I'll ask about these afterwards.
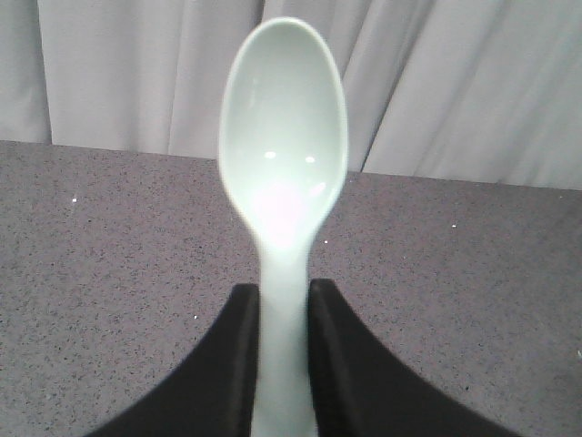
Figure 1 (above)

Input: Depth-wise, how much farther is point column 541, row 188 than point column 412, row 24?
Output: 227 mm
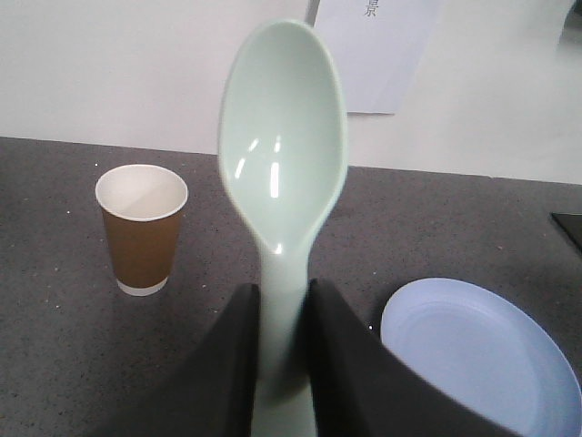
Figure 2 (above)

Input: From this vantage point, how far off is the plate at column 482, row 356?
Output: 529 mm
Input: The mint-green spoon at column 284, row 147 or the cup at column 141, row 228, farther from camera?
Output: The cup
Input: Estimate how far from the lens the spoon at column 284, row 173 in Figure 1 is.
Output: 131 mm
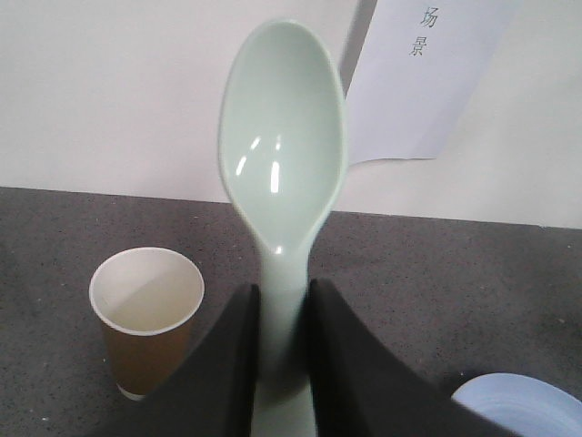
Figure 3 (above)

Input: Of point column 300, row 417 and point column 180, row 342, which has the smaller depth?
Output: Point column 300, row 417
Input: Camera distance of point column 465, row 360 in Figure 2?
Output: 520 mm
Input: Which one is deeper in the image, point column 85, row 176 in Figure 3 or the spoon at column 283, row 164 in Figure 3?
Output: Point column 85, row 176 in Figure 3
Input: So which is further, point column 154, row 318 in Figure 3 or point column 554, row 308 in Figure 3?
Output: Point column 554, row 308 in Figure 3
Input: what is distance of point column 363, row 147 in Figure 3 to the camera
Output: 593 mm
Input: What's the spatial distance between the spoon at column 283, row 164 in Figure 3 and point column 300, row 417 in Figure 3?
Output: 67 mm
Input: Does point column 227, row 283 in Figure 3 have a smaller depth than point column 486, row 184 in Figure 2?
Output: Yep
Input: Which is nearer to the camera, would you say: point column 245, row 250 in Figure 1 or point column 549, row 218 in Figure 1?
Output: Point column 245, row 250 in Figure 1
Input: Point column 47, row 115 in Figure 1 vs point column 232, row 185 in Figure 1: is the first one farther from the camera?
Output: Yep
